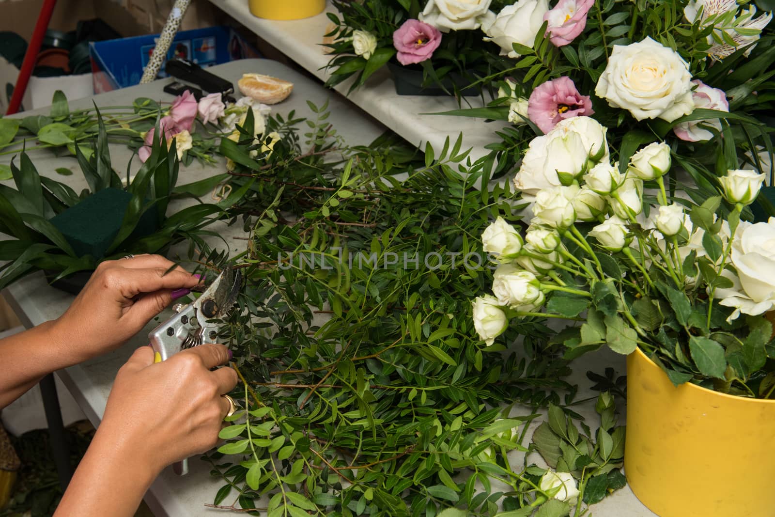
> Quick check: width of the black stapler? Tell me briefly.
That'd be about 0.04 meters.
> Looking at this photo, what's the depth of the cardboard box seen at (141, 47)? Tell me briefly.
Maybe 1.73 meters.
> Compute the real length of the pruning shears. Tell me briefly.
Roughly 0.19 meters at its longest.
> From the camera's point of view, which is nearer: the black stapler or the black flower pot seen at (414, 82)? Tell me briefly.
The black flower pot is nearer.
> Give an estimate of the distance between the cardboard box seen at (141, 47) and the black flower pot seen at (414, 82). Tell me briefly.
Around 0.65 meters.
